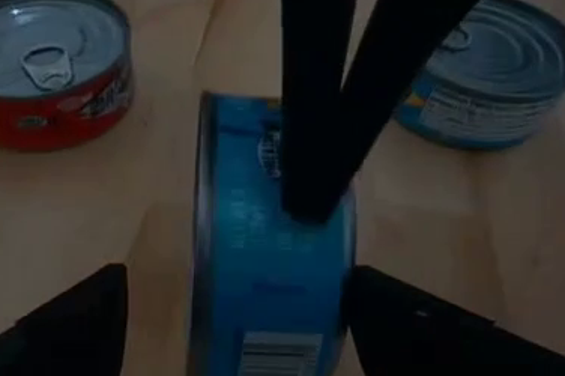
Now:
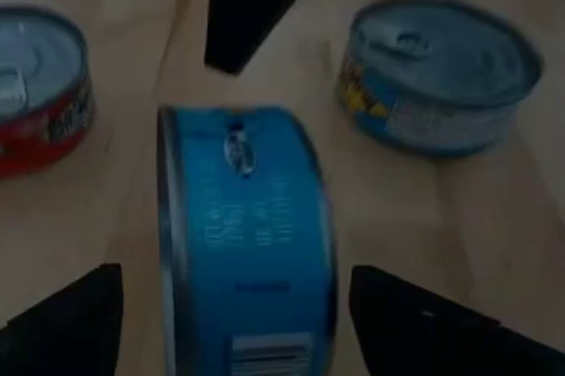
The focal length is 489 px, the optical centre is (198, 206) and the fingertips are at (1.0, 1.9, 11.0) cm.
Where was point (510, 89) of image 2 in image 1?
[550, 83]
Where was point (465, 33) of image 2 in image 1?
[506, 26]
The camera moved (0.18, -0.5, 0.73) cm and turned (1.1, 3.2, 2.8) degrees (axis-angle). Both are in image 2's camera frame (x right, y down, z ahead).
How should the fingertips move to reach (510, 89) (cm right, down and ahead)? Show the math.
Match in image 1: (550, 83)
Lens distortion: small
With the camera's turn undone = (550, 83) rotated by (-1.1, -3.2, -2.8) degrees = (503, 82)
Shift in x = 503 - 510 = -7 px, too small to triangulate
Depth by eye ≈ 20.7 cm
Right of the camera ≈ 13.4 cm
Down from the camera ≈ -5.0 cm
From the fingertips = (right, down, depth) - fingertips = (13.4, -5.0, 20.7) - (1.0, 1.9, 11.0) = (12.4, -6.9, 9.7) cm
Is that point where the fingertips would close? no
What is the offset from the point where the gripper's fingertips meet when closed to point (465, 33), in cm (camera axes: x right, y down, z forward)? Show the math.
Match in image 1: (506, 26)
Lens distortion: small
With the camera's turn undone = (506, 26) rotated by (-1.1, -3.2, -2.8) degrees = (459, 29)
Shift in x = 459 - 465 = -6 px, too small to triangulate
Depth by eye ≈ 23.1 cm
Right of the camera = (x - centre x) × depth / focal length = (465 - 198) × 23.1 / 489 = 12.6 cm
Down from the camera = (y - centre y) × depth / focal length = (33 - 206) × 23.1 / 489 = -8.2 cm
From the fingertips = (right, down, depth) - fingertips = (12.6, -8.2, 23.1) - (1.0, 1.9, 11.0) = (11.6, -10.1, 12.1) cm
Is that point where the fingertips would close? no
